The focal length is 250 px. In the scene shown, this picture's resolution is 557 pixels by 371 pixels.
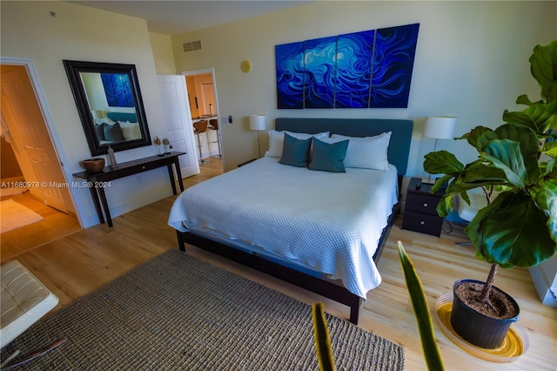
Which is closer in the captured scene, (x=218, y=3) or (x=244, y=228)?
(x=244, y=228)

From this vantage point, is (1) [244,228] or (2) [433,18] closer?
(1) [244,228]

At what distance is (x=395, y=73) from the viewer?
2.93 m

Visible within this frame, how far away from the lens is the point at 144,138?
3.86 meters

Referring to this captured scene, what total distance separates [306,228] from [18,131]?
14.6 feet

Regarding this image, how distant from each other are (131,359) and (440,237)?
300 centimetres

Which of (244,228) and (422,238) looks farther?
(422,238)

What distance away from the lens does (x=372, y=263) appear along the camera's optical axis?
162 centimetres

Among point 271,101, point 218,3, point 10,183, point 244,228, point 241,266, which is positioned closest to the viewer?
point 244,228

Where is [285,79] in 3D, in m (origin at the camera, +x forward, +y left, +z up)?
(3.67, -0.11, 1.56)

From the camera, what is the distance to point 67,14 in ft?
9.46

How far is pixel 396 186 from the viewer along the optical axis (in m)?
2.83

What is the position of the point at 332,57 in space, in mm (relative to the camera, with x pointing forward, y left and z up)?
(3236, -698, 1675)

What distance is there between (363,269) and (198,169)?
15.2 feet

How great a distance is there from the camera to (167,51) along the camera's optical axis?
4543mm

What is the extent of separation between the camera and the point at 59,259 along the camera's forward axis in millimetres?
2631

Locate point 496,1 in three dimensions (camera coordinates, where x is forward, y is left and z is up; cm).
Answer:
(236, -207, 175)

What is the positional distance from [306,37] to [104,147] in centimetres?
313

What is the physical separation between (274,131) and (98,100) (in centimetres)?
237

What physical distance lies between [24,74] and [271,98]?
300 centimetres

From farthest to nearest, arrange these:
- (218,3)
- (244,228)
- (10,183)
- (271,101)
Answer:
(10,183) → (271,101) → (218,3) → (244,228)

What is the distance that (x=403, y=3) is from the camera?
2.72m

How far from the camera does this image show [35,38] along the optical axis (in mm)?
2678
